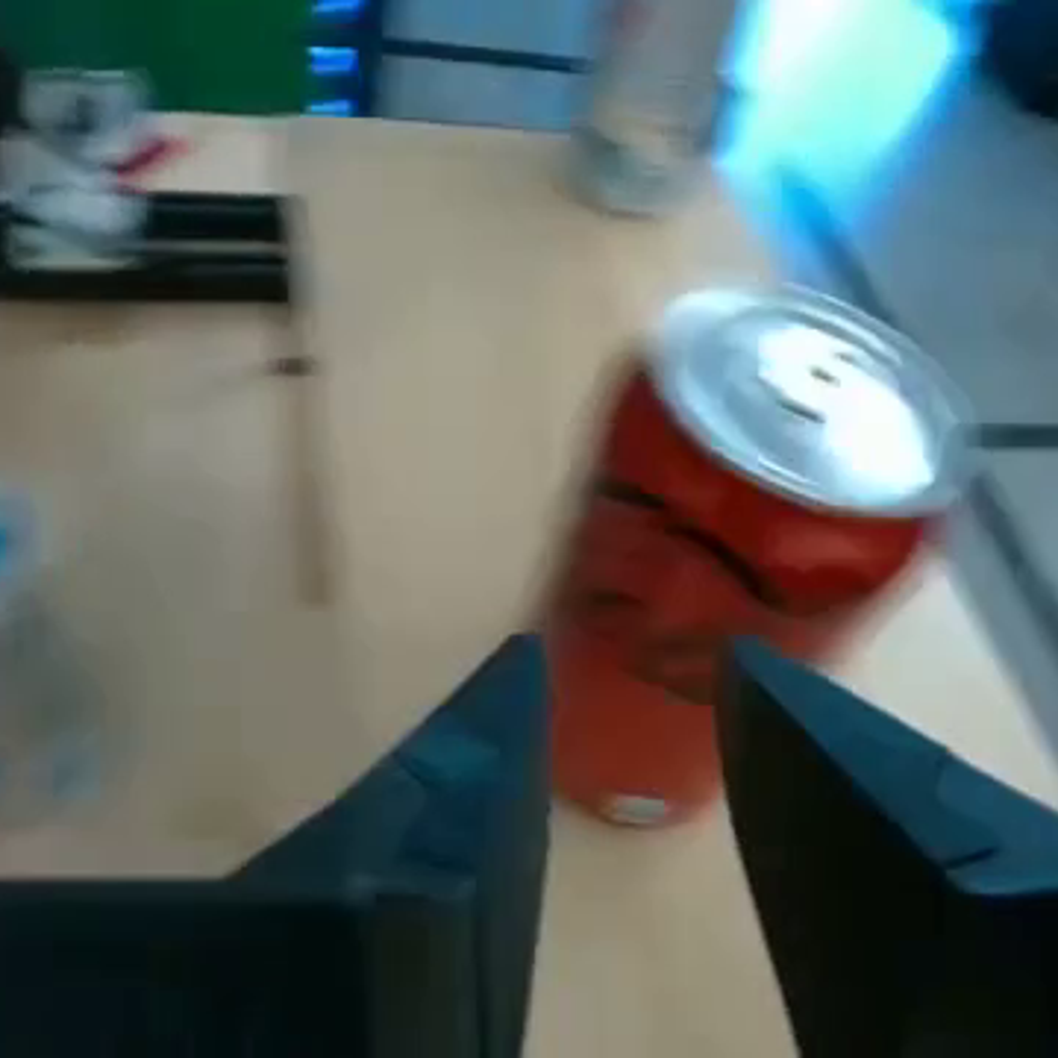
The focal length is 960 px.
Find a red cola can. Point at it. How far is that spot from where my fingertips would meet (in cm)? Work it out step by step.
Where the fingertips would meet: pixel (658, 681), depth ≈ 10.9 cm
Red cola can: pixel (783, 451), depth ≈ 15.2 cm
Forward = object depth - fingertip depth = 15.2 - 10.9 = 4.3 cm
Right of the fingertips ≈ 2.4 cm
Down from the fingertips ≈ -2.9 cm
Straight-line distance = sqrt(forward^2 + right^2 + down^2) = sqrt(4.3^2 + 2.4^2 + (-2.9)^2) = 5.7 cm
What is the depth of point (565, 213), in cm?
39.3
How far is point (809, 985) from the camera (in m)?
0.08
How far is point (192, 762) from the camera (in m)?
0.37
